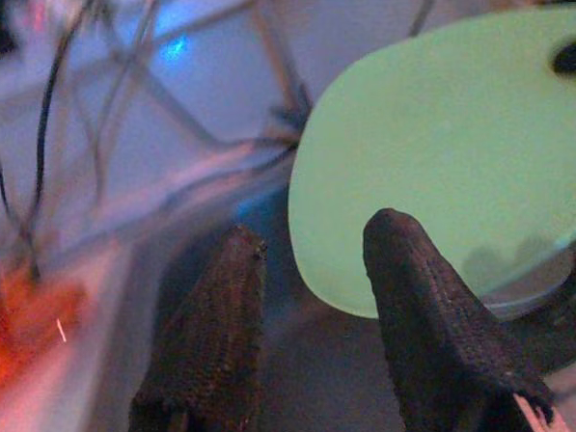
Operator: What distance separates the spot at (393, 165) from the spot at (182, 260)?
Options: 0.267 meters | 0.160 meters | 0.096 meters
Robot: 0.267 meters
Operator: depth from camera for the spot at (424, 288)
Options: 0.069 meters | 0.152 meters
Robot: 0.069 meters
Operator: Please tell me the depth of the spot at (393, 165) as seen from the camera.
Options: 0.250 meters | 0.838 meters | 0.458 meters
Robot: 0.250 meters
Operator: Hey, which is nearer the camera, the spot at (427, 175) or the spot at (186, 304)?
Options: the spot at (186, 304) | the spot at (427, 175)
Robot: the spot at (186, 304)
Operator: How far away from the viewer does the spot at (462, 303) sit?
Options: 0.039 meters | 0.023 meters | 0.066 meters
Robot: 0.066 meters
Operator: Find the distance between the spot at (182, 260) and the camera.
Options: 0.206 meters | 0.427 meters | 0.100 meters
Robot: 0.427 meters
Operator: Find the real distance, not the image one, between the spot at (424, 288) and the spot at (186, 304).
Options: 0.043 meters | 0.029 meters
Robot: 0.043 meters
